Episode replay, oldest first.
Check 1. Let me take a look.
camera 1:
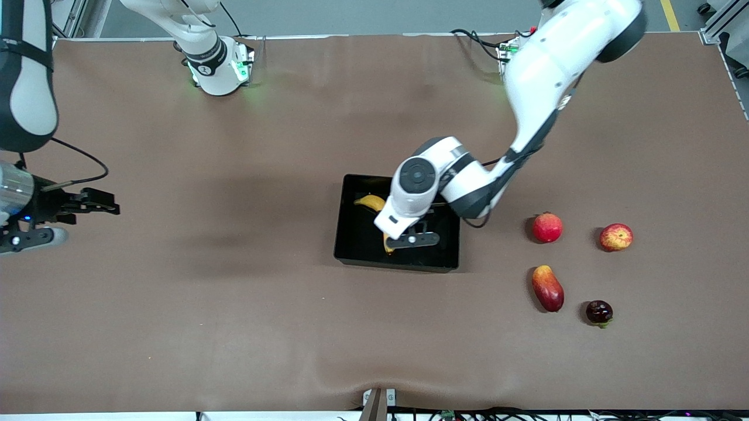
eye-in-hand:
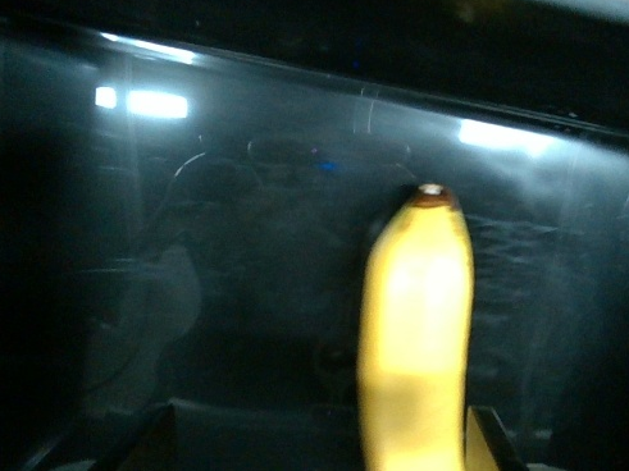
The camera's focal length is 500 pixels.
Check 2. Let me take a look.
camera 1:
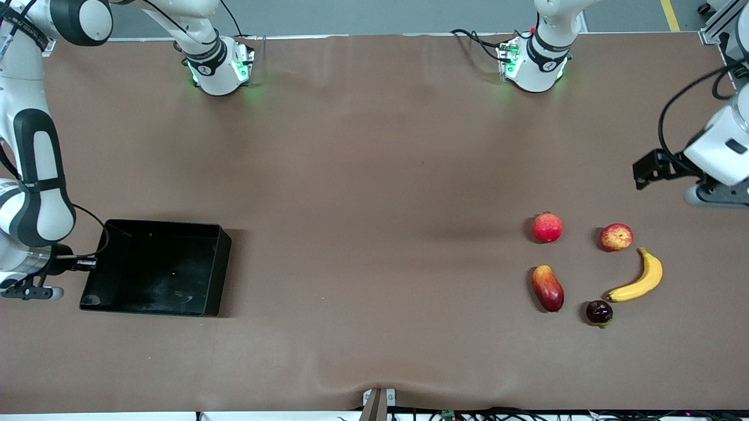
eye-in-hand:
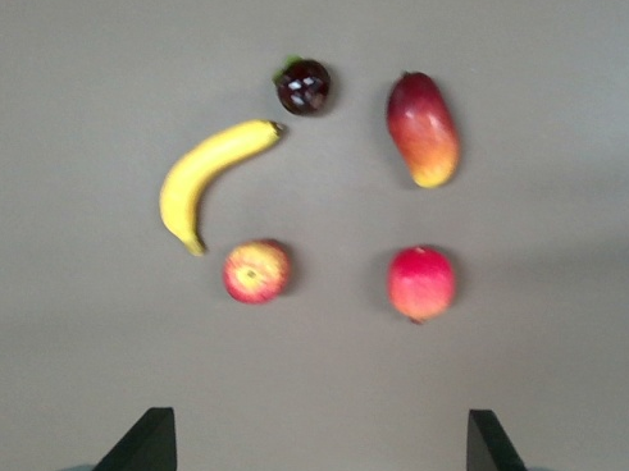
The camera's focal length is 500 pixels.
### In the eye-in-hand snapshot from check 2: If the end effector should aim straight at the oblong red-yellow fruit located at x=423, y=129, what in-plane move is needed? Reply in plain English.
Aligning the claw with the oblong red-yellow fruit located at x=423, y=129 in the end effector's frame takes 8.2 cm right and 15.2 cm up.

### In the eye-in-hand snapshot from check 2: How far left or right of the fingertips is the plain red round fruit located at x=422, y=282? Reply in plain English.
Compared with the fingertips, the plain red round fruit located at x=422, y=282 sits off to the side by 8.4 cm right.

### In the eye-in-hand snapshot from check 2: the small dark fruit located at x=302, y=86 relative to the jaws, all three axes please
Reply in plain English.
Expressed in the hand's own frame, the displacement to the small dark fruit located at x=302, y=86 is 4.3 cm left, 20.1 cm up and 38.3 cm forward.

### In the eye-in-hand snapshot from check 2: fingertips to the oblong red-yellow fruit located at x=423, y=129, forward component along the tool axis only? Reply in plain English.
The along-axis distance from the fingertips to the oblong red-yellow fruit located at x=423, y=129 works out to 36.0 cm.

